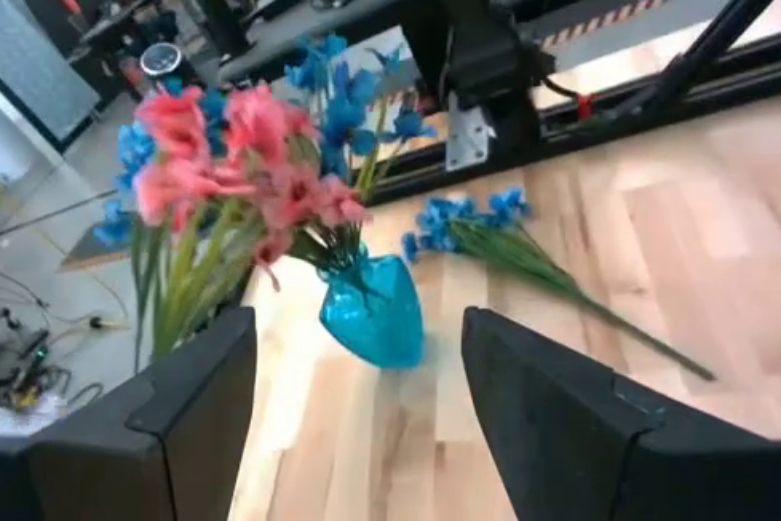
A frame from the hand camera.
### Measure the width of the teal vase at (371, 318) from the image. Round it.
approximately 4 in

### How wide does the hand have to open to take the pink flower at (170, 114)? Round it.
approximately 1 in

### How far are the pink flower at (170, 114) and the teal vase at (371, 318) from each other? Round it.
approximately 10 in

